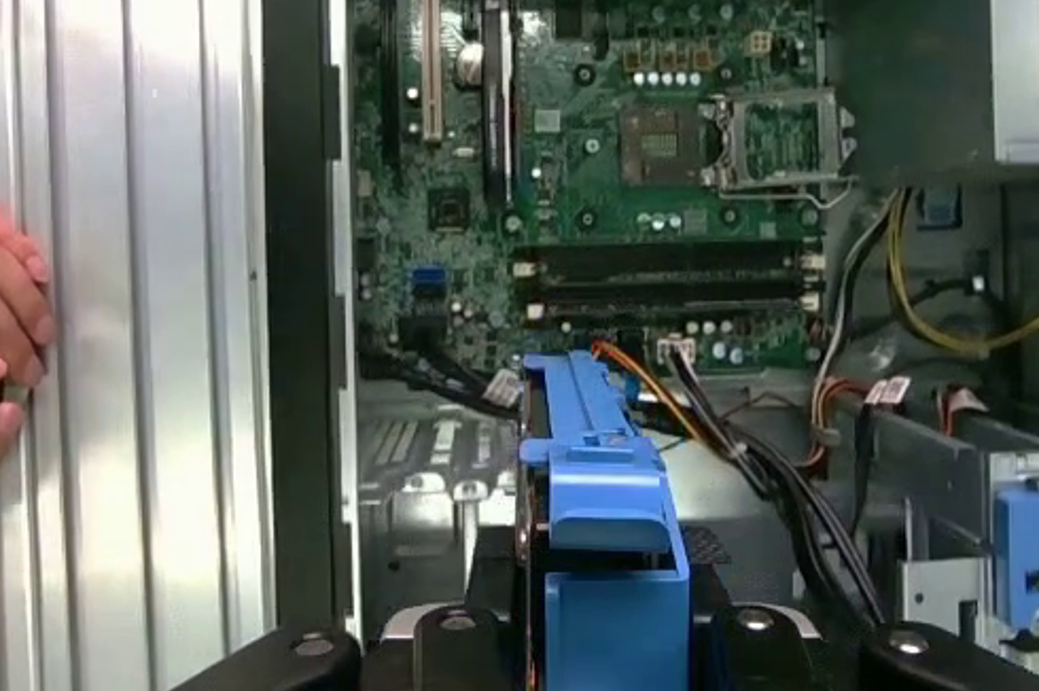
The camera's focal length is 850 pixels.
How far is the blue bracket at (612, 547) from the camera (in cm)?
12.9
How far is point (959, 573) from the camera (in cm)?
29.9
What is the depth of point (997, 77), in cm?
30.6
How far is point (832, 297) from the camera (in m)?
0.450
